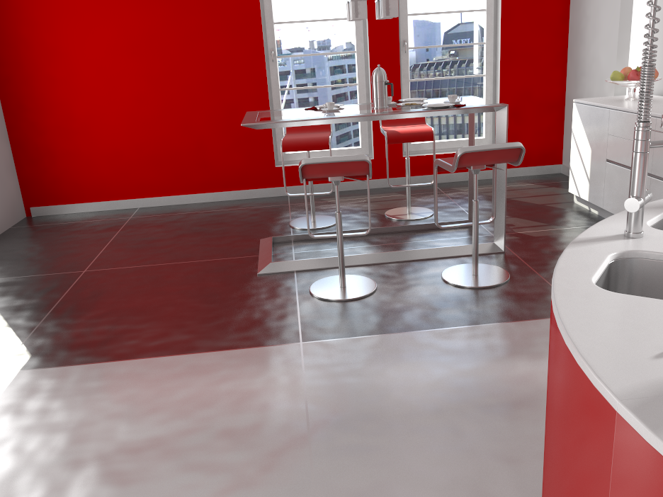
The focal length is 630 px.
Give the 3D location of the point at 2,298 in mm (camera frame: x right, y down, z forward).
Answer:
(-2140, 325, 4110)

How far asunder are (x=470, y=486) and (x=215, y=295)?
2.22 metres

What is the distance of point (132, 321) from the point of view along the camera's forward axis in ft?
11.9

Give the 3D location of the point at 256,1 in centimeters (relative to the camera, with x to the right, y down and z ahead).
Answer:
(-69, -229, 585)

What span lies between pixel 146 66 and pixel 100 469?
4.50m

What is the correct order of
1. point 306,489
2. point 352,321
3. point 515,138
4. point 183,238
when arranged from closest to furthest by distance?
point 306,489 < point 352,321 < point 183,238 < point 515,138

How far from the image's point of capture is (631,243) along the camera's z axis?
5.47 feet

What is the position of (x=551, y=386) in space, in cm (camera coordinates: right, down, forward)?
(48, 30, 137)

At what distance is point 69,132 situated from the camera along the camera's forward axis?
239 inches

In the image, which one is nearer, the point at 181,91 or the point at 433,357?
the point at 433,357

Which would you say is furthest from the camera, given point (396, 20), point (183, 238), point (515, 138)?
point (515, 138)

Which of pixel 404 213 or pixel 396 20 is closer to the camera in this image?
pixel 404 213

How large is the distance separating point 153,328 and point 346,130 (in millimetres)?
3528

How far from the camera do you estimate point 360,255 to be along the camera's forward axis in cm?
431

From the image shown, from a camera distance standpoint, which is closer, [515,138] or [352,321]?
[352,321]

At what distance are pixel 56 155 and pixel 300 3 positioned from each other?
9.09ft

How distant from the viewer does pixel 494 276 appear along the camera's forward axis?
3.87 m

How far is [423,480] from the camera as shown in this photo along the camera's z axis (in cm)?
214

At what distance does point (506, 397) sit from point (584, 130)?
3.19 meters

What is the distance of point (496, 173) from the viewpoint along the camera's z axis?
13.8 feet

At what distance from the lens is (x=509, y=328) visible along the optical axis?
3202mm

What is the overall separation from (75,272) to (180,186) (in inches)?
78.1

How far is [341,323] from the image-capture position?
3.40 meters
